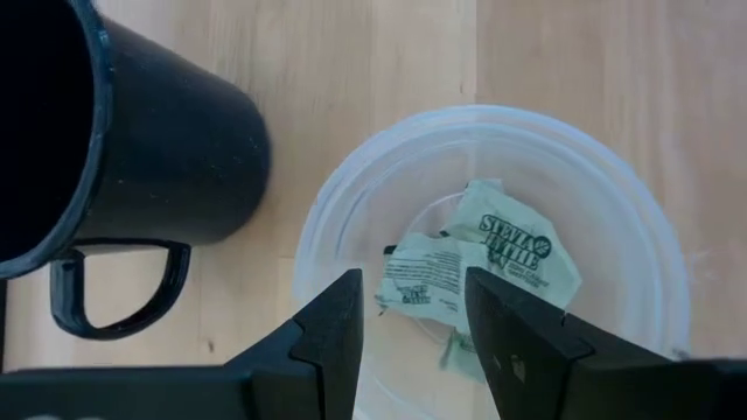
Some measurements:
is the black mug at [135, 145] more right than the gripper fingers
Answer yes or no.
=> no
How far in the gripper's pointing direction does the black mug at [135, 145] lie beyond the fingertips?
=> about 19 millimeters
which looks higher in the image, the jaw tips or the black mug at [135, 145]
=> the black mug at [135, 145]
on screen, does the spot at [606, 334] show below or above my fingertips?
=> below
